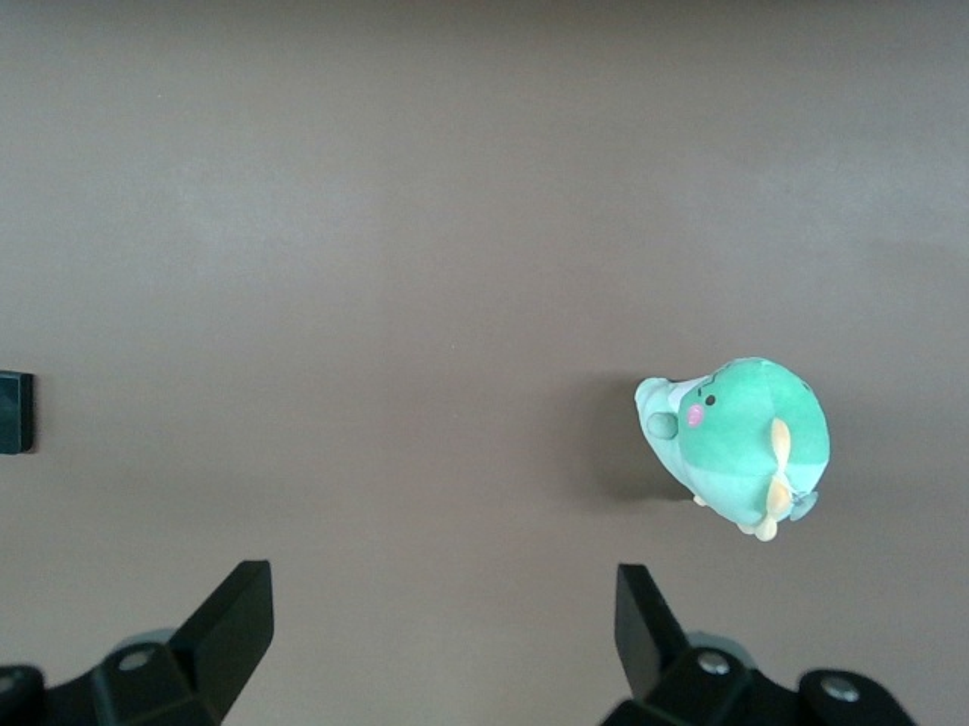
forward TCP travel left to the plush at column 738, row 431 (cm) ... 24
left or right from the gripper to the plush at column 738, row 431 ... right
